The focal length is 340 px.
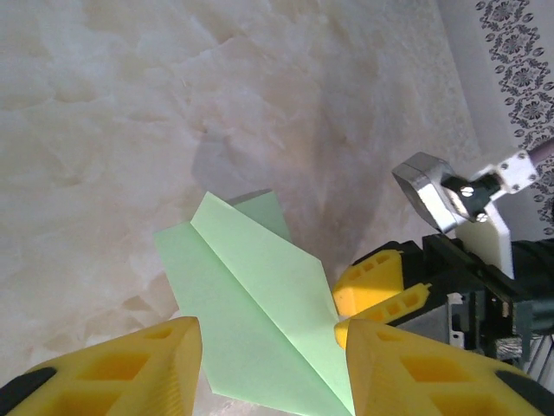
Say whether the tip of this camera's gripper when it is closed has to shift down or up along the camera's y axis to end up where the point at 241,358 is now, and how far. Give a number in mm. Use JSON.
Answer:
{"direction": "down", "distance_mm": 55}

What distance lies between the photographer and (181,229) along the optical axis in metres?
0.20

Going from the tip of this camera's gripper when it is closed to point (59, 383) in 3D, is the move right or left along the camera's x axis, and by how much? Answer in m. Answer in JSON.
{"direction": "left", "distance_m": 0.039}

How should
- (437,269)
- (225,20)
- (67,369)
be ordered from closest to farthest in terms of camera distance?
(67,369) < (437,269) < (225,20)

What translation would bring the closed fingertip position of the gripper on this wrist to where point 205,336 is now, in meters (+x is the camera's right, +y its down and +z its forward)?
(-0.039, 0.039, 0.104)

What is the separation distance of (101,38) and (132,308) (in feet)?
0.50

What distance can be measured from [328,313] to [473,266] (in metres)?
0.10

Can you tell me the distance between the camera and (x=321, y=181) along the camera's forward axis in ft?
0.96

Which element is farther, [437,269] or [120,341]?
[437,269]

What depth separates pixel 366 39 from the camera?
0.40 meters

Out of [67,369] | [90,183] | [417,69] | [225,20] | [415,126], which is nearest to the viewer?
[67,369]

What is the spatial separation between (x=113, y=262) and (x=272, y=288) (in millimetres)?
98

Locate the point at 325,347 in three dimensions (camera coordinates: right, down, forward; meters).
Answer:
(0.039, 0.098, 0.244)

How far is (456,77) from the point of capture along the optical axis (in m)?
0.57

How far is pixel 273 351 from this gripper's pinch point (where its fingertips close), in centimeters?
13.6

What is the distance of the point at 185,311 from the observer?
19.2cm

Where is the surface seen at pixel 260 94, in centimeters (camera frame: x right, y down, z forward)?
(-0.9, -9.1, 26.7)

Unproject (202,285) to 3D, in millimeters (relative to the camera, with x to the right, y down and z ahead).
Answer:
(-41, 44, 203)

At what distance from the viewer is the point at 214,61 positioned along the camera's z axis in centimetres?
24.3

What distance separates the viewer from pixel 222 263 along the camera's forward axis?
0.21 m

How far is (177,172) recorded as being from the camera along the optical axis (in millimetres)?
208

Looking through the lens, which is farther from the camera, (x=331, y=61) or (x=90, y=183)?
(x=331, y=61)

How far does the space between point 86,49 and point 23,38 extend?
0.092 ft

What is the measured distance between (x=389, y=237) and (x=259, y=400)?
205 mm

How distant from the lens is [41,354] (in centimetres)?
14.8

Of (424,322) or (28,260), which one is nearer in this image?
(28,260)

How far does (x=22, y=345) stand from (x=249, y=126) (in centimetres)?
18.5
